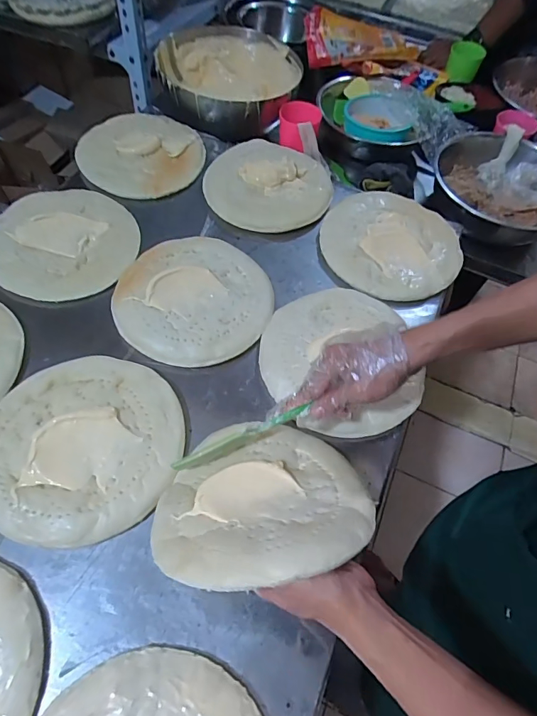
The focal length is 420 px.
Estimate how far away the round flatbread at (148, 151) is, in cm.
69.2
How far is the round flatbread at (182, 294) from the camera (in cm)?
54.2
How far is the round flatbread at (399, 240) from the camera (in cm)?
62.1
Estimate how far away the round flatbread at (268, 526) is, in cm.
38.1
